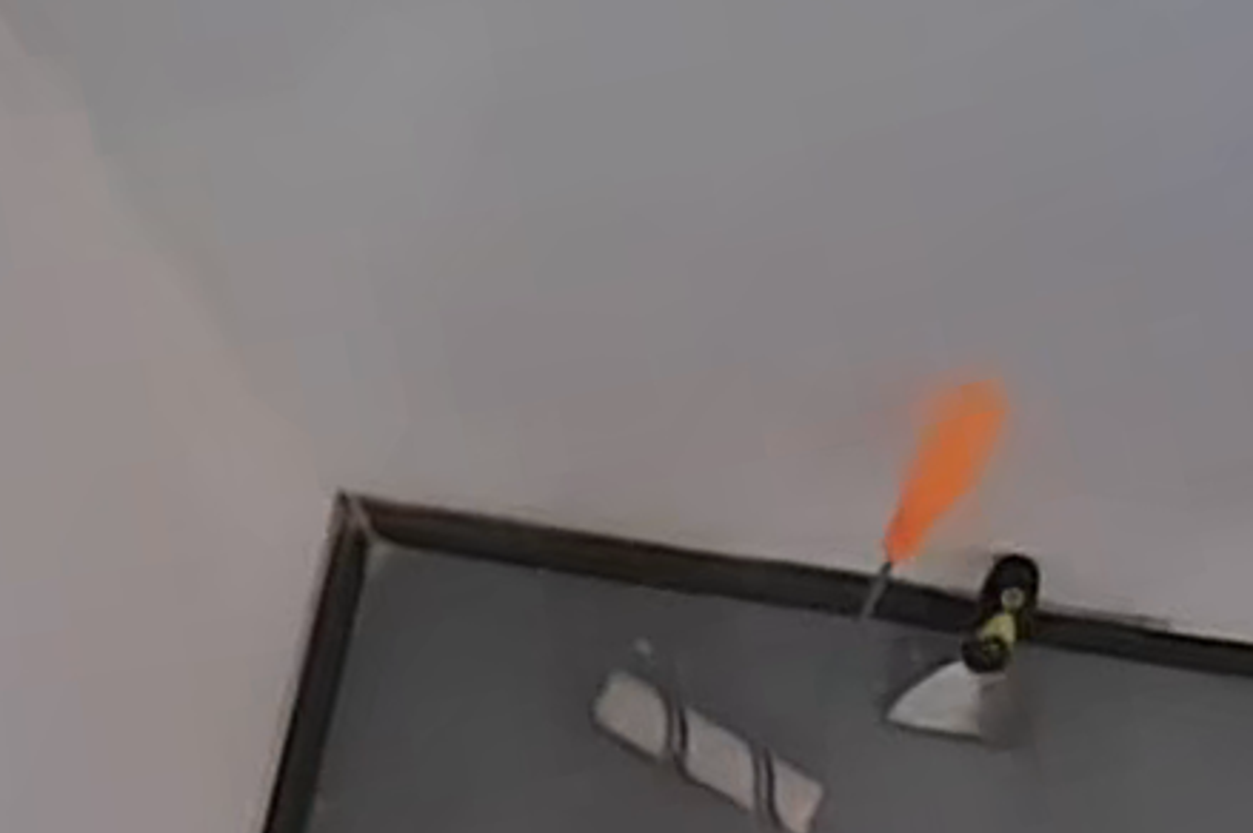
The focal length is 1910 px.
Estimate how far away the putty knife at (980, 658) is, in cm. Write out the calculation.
Opposite edges: (1035, 560), (909, 729)
Physical size across the line of sight: about 13.0 cm
Size in the image = sqrt((1035 - 909)^2 + (729 - 560)^2) = 211 px
Depth = focal length * physical size / size in the image = 1910 * 13.0 / 211 = 117.7 cm
